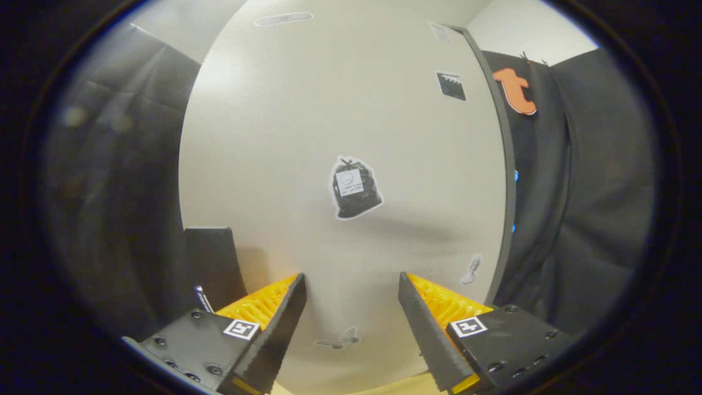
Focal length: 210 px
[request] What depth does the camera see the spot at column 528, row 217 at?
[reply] 24.3 in.
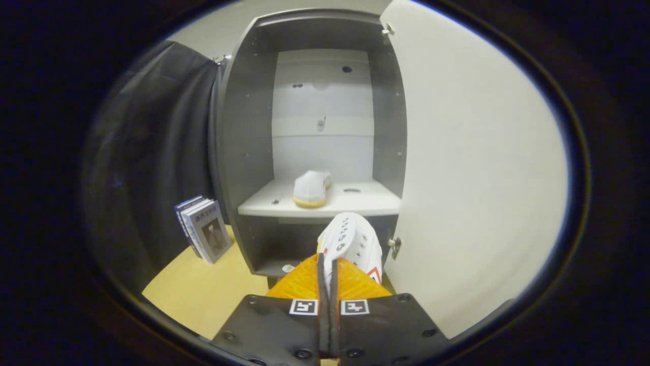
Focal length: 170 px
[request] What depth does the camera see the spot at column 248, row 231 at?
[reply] 13.4 in.
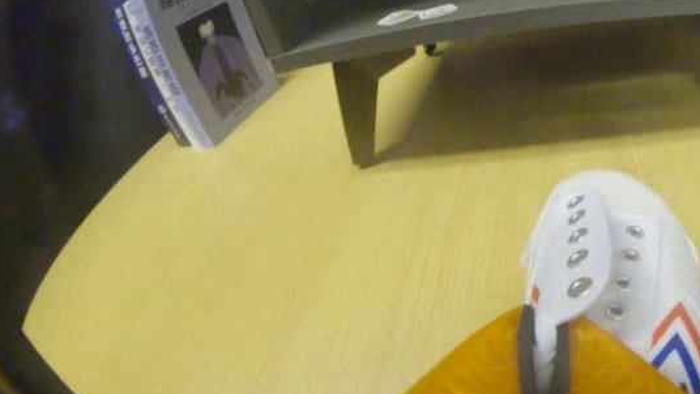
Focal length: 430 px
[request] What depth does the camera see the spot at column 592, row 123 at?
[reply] 12.1 in.
